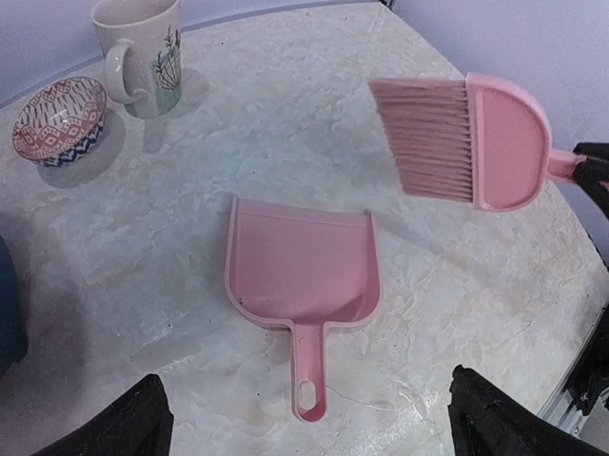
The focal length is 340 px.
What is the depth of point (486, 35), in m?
0.495
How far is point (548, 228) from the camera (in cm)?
40.8
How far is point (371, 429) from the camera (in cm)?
26.3
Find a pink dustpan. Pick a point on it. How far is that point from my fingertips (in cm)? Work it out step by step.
Where the fingertips would meet: at (309, 394), depth: about 9.4 cm
Pink dustpan: at (303, 265), depth: about 31.7 cm
Ahead = object depth - fingertip depth = 31.7 - 9.4 = 22.3 cm
Right of the fingertips: about -0.3 cm
Down from the fingertips: about -1.6 cm
Total distance = sqrt(ahead^2 + right^2 + down^2) = sqrt(22.3^2 + (-0.3)^2 + (-1.6)^2) = 22.4 cm
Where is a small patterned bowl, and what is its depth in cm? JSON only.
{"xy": [58, 127], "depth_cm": 31.2}
